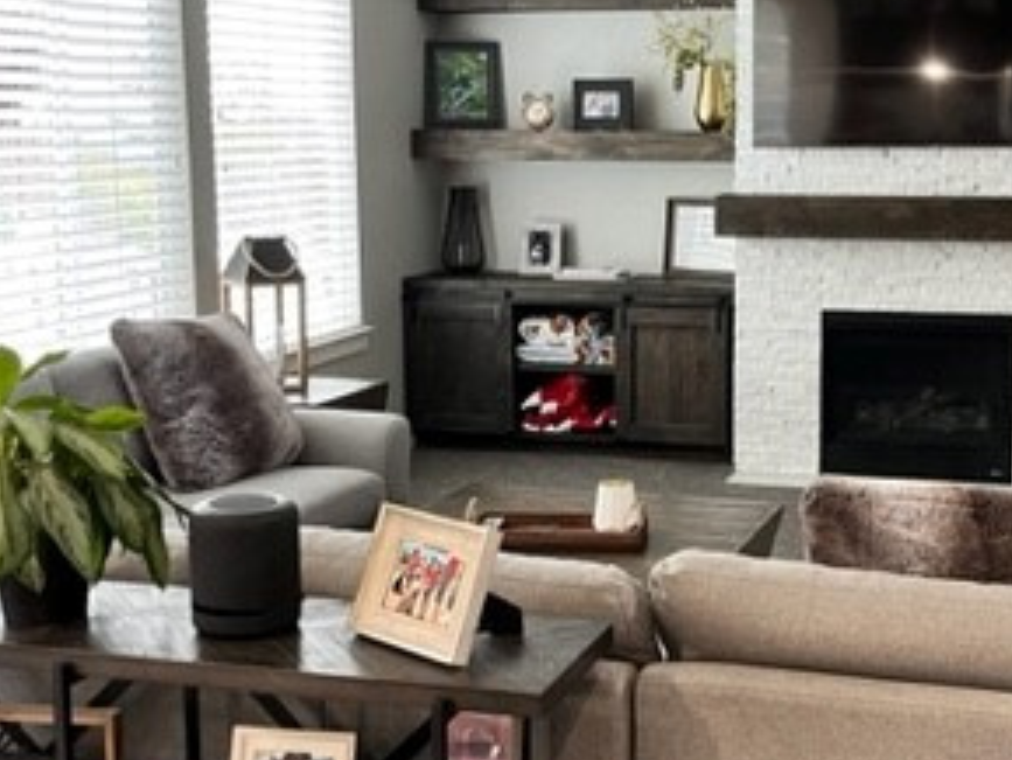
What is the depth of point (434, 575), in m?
2.205
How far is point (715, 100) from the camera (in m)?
6.938
